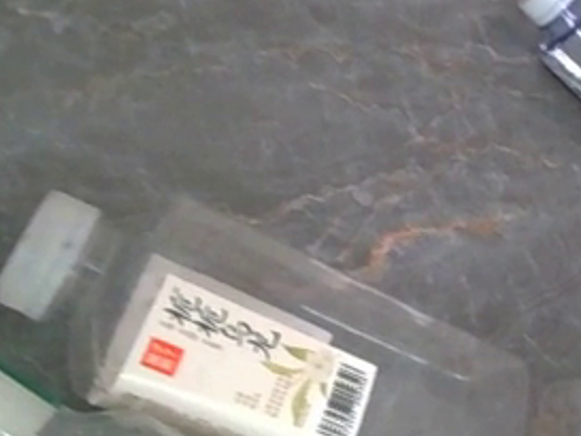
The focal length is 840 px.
the camera and the surface at column 24, row 388 more than 0.48 m apart?
(A) No (B) Yes

(A) No

Say which is more distant from the camera: the surface at column 126, row 269 or the surface at column 220, row 113.
(A) the surface at column 220, row 113 (B) the surface at column 126, row 269

(A) the surface at column 220, row 113

please estimate depth for the surface at column 26, row 1
(A) 0.16 m (B) 0.07 m (C) 0.75 m (D) 0.34 m

(D) 0.34 m

Checking: how far is the surface at column 39, row 413 from my camera right now?
(A) 0.42 m (B) 0.26 m (C) 1.10 m (D) 0.68 m

(B) 0.26 m

So how far away from us is the surface at column 133, row 1 in this picture?
(A) 0.36 m (B) 0.17 m

(A) 0.36 m

